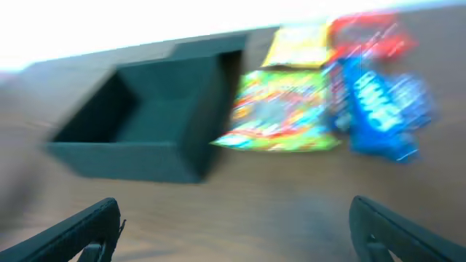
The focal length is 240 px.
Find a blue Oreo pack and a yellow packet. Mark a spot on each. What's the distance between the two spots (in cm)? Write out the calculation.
Blue Oreo pack: pixel (381, 138), depth ≈ 24.1 cm
Yellow packet: pixel (300, 50), depth ≈ 41.9 cm
Offset across the image ≈ 15.3 cm
Depth offset = 41.9 - 24.1 = 17.8 cm
Distance = √(offset across the image² + depth offset²) = √(15.3² + 17.8²) = 23.5 cm
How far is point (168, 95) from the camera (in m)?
0.432
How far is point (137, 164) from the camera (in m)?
0.281
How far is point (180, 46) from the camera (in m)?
0.614
